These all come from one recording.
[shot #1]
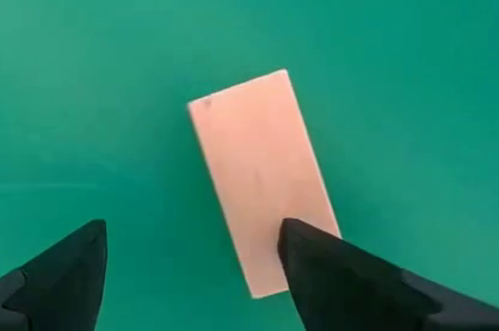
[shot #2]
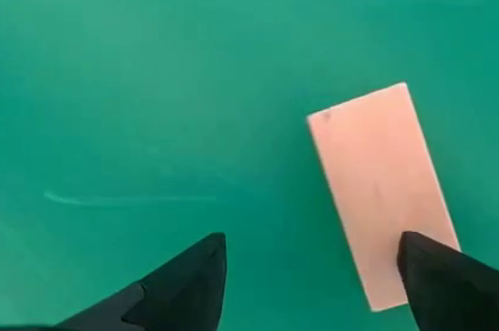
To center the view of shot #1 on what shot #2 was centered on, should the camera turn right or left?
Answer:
left
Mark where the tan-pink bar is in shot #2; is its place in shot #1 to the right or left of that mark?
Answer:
left
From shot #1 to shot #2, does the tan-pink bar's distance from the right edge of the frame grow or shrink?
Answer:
shrink
